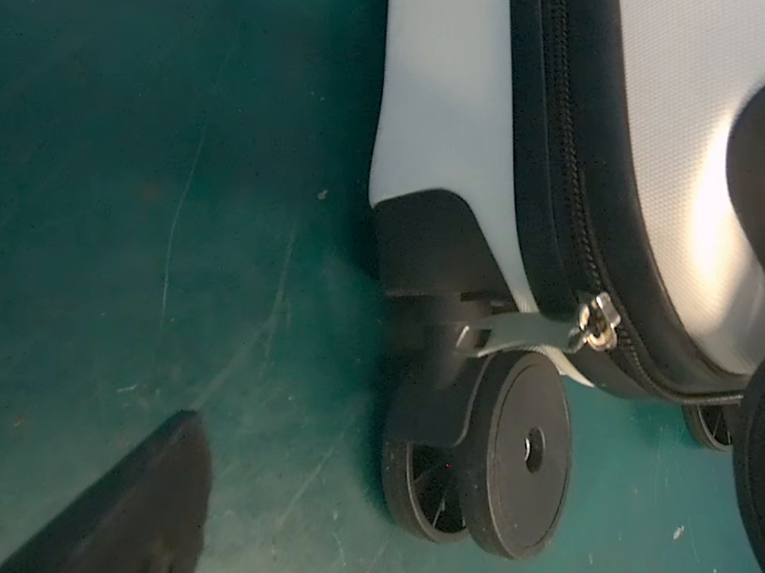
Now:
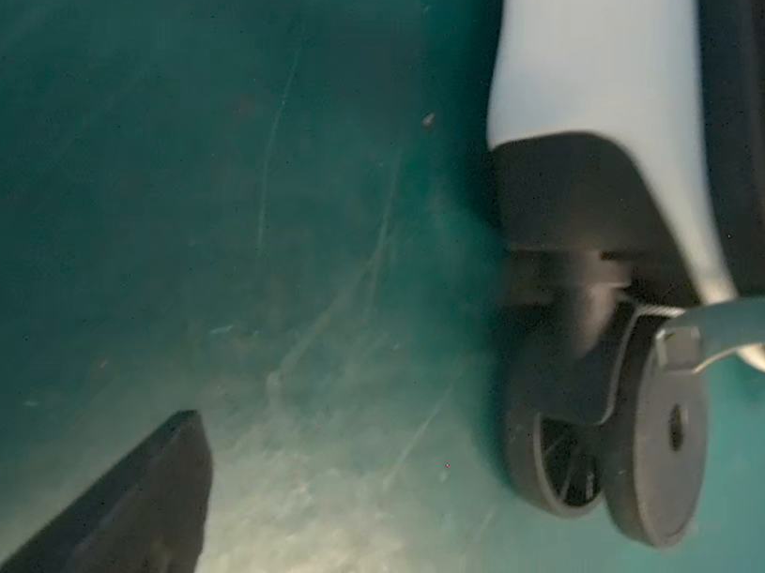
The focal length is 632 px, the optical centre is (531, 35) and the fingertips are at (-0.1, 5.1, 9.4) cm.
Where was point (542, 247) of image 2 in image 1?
[411, 292]
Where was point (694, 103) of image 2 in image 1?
[510, 163]
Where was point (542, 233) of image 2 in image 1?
[411, 279]
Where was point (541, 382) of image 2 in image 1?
[410, 413]
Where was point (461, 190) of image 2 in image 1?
[352, 255]
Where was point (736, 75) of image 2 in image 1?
[536, 141]
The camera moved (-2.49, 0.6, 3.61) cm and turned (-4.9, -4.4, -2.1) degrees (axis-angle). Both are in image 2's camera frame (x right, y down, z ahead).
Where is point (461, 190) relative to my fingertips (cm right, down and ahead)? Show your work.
Match in image 1: (352, 255)
Lens distortion: small
Corrected for the turn = (352, 255) rotated by (4.9, 4.4, 2.1) degrees = (401, 187)
Parallax in x = 401 - 461 = -60 px
Pixels from centre = 401 - 531 = -130 px
Depth = (focal length * move right - pixels from centre * move ahead) / parallax = (632 * (-2.49) - (-130) * 3.61) / (-60) = (-1573.68 - (-469.3)) / (-60) = -1104.38 / (-60) = 18.4 cm
Right of the camera ≈ -2.0 cm
Down from the camera ≈ 4.2 cm
From the fingertips = (right, down, depth) - fingertips = (-2.0, 4.2, 18.4) - (-0.1, 5.1, 9.4) = (-1.9, -0.9, 9.0) cm
Would the fingertips close on that exact spot? no
